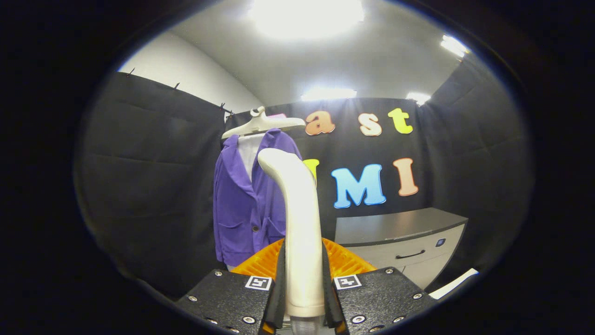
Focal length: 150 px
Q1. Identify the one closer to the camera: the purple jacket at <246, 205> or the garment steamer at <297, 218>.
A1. The garment steamer is closest.

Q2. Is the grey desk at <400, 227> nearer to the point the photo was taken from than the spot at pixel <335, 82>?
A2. yep

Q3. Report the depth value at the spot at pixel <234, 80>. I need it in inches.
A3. I'd estimate 80.2in.

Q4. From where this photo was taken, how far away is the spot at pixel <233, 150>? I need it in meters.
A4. It's about 0.523m away.

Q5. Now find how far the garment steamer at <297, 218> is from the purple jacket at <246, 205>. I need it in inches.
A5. Estimated: 16.1in.

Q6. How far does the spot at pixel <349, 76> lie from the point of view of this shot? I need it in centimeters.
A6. Looks like 216.1cm.

